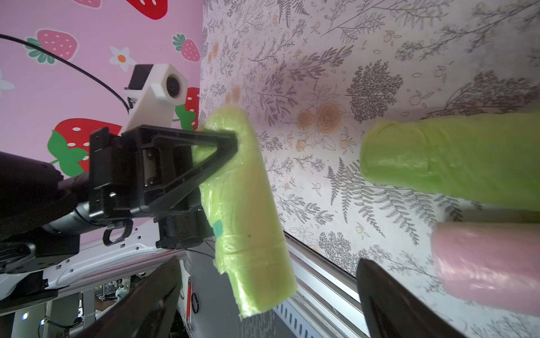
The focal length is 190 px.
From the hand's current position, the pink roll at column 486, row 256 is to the right.
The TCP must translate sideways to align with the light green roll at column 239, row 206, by 2.0 centimetres to the left.
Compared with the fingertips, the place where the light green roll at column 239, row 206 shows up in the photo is higher.
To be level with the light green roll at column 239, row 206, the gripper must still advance 4.5 centimetres.
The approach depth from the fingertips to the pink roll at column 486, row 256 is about 2.6 centimetres.
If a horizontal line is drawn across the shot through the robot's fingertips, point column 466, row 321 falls below it.
